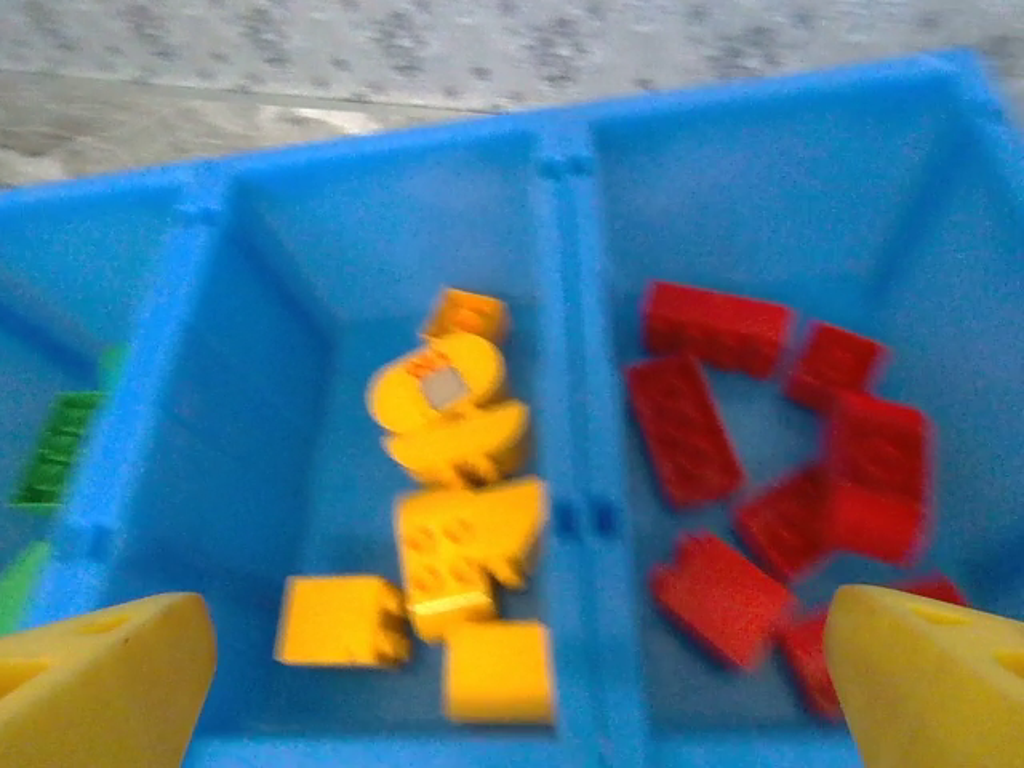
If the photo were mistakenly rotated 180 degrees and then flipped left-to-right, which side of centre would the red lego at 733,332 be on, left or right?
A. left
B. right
B
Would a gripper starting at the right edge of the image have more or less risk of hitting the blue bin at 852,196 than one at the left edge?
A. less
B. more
B
